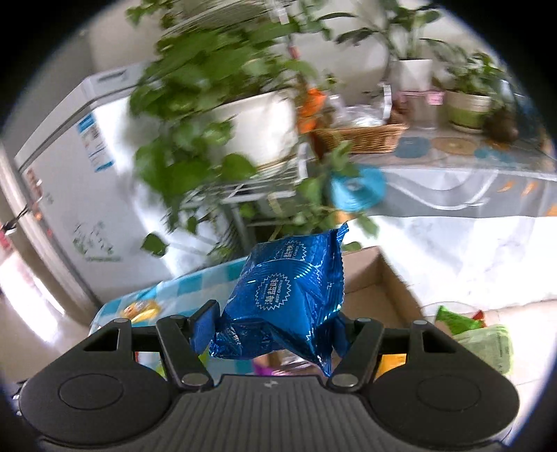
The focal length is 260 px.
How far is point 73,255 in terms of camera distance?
0.67 metres

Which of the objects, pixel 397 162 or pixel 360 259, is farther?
pixel 397 162

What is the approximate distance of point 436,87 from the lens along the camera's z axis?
1.565 feet

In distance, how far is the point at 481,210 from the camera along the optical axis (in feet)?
1.24

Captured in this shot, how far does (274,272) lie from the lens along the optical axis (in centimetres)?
11.5

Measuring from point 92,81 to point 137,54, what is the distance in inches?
22.55

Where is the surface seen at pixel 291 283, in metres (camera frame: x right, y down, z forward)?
(0.009, 0.019, 0.107)

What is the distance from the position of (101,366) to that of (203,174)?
1.132ft

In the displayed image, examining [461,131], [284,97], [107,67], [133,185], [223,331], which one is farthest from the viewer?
[107,67]

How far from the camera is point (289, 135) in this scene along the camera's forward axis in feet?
1.43

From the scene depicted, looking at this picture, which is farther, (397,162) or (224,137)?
(397,162)

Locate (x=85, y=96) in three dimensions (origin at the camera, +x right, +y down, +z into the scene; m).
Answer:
(-0.322, -0.247, 0.313)

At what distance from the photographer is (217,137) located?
0.33 m

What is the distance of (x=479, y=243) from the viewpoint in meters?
0.42

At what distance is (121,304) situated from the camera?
0.51 meters

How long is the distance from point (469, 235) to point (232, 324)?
1.728 ft

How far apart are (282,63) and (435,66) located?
465mm

